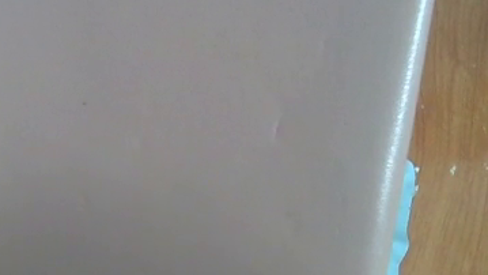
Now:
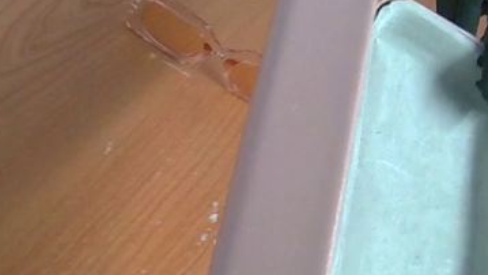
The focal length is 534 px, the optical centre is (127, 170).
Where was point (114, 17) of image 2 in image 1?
out of view
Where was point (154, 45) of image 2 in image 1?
out of view
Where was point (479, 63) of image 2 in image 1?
moved
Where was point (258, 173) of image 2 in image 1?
moved
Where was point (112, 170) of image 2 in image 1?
out of view
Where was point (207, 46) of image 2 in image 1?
out of view
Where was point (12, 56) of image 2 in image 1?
out of view
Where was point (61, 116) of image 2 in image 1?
out of view
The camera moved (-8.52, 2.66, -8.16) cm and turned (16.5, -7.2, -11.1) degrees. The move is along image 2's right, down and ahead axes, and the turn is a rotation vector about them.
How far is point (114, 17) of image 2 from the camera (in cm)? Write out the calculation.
Match in image 1: out of view, so can't triangulate
Estimated depth ≈ 39.9 cm
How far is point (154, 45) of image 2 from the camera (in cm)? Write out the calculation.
Match in image 1: out of view, so can't triangulate
Estimated depth ≈ 39.6 cm
